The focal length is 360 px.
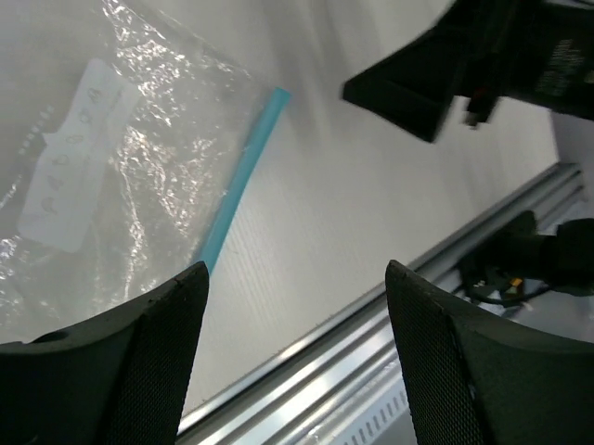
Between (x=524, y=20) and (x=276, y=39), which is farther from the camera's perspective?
(x=276, y=39)

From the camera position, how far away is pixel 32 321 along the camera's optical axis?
0.767 ft

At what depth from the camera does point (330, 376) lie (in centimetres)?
36.5

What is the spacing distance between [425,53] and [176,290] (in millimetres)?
195

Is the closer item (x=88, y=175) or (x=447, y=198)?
(x=88, y=175)

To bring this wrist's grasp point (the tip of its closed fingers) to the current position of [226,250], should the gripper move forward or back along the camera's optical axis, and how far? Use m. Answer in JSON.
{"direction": "forward", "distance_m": 0.156}

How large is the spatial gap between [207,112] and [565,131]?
68.6 centimetres

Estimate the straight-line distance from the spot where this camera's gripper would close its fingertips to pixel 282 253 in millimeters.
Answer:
186

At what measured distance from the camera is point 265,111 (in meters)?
0.32

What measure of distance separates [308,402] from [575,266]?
34.7 centimetres

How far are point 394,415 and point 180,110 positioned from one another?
1.293ft

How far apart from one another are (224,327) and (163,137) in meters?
0.16

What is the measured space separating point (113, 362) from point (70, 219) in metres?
0.21

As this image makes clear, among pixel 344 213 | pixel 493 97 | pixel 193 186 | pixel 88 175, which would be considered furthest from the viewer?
pixel 344 213

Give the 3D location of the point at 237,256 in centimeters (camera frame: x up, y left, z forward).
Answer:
(-2.6, 5.4, 31.0)

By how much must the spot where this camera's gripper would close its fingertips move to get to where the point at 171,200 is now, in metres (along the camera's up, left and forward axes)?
(0.037, 0.098, 0.131)

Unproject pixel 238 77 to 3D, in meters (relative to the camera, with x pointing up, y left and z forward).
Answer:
(0.127, 0.054, 0.311)

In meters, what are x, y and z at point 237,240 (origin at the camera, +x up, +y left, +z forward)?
(-0.013, 0.054, 0.310)

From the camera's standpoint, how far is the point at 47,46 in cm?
23.7

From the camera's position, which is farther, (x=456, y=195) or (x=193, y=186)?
(x=456, y=195)

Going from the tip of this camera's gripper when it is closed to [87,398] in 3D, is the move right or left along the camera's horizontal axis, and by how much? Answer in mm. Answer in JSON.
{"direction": "left", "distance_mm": 37}

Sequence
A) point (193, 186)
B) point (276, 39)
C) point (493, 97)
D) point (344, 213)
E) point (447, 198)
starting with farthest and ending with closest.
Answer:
point (447, 198) → point (344, 213) → point (276, 39) → point (193, 186) → point (493, 97)

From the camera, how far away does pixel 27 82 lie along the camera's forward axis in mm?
232

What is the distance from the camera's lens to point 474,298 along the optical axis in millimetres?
483

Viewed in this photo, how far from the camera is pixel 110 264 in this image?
25.8cm

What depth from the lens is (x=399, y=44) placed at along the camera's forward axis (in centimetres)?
41.9

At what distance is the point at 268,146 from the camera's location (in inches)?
12.86
